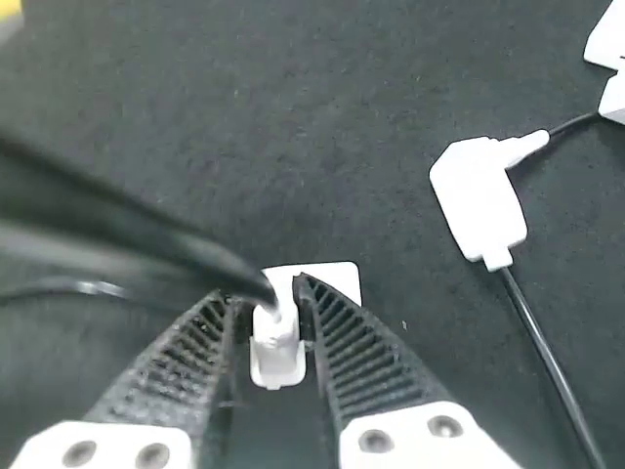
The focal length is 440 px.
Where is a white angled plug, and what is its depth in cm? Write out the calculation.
Location: (476, 194)
Edge pixels: (465, 257), (493, 139)
Size in the image = √((493 − 465)² + (257 − 139)²) = 121 px
Actual size ≈ 5.4 cm
Depth = focal length × actual size ÷ size in the image = 440 × 5.4 ÷ 121 = 19.6 cm
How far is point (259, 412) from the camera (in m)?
0.186
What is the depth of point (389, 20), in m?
0.262
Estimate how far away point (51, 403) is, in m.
0.191
